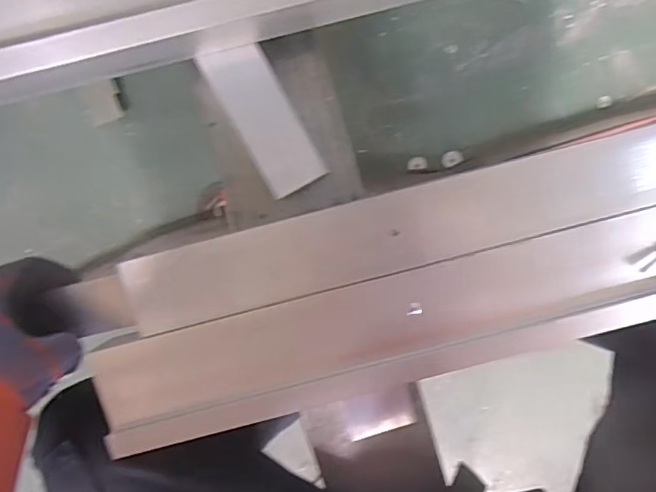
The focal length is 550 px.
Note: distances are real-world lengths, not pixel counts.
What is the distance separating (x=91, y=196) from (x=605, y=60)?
2.930 ft

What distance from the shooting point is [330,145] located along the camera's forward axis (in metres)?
0.42

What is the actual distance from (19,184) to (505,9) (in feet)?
2.84

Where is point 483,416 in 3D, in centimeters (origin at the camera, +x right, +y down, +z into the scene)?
(29.3, 31.9, 98.6)

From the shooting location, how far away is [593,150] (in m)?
0.37

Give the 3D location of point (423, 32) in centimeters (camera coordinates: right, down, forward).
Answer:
(15.7, -34.3, 89.2)

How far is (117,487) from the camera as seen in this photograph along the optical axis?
392mm

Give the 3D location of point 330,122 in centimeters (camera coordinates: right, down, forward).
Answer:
(0.4, -9.1, 41.5)

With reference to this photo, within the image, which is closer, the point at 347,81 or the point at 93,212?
the point at 347,81

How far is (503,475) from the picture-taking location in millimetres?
971

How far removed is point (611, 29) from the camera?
0.87 m

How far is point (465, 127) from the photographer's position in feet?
3.03

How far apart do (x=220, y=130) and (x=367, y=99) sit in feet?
1.72

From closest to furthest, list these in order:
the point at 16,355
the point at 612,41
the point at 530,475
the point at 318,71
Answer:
the point at 16,355
the point at 318,71
the point at 612,41
the point at 530,475

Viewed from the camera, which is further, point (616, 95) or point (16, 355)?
point (616, 95)

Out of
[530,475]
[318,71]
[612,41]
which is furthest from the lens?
[530,475]

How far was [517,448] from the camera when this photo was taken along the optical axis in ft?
3.21

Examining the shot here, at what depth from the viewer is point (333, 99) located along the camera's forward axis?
16.45 inches

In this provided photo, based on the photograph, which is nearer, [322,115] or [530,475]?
[322,115]

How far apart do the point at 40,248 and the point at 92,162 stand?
0.564ft

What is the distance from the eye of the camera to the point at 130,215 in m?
0.98

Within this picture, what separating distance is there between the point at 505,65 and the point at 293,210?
64.3 centimetres

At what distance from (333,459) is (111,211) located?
0.70 meters
